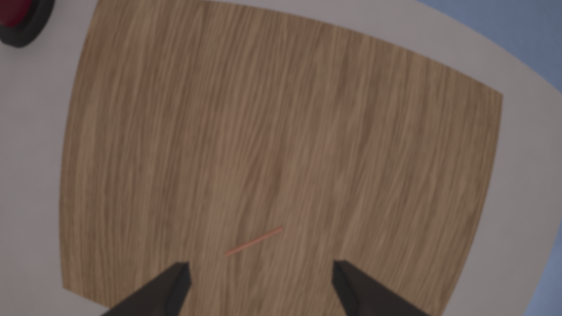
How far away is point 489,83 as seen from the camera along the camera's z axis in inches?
9.34

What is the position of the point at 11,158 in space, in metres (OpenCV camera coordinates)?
(-0.306, -0.002, 0.210)

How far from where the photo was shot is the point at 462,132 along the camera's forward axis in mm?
236

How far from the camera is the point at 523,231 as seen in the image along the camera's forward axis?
0.841 ft

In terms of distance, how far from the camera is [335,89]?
0.23m

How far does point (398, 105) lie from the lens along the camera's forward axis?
230 millimetres

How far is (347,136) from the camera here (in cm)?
22.9

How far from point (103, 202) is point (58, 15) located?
21.0 centimetres

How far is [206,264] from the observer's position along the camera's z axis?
0.23 metres

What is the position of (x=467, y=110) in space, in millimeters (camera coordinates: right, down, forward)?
(189, -49, 235)

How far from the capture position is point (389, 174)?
0.768 feet

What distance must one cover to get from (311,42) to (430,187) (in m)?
0.17

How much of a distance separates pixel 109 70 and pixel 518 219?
483mm

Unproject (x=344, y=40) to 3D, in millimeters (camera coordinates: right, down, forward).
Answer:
(55, -102, 222)

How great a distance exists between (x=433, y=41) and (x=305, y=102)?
148 millimetres

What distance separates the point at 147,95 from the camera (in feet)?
0.71

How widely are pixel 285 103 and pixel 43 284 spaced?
352 millimetres

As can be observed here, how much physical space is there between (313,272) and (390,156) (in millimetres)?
125
